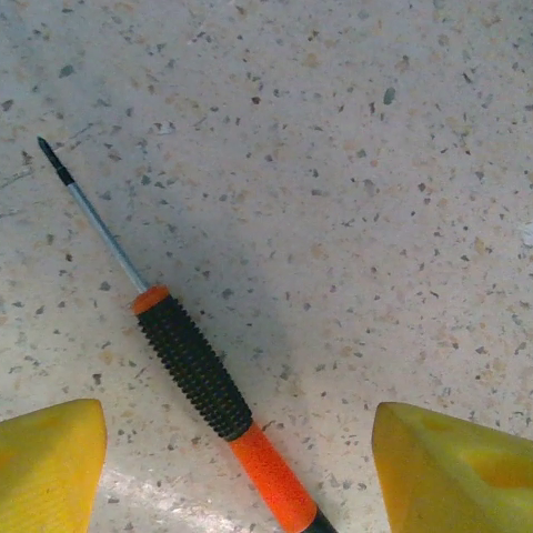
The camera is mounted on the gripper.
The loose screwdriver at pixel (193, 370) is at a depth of 5 inches.
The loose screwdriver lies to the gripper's left.
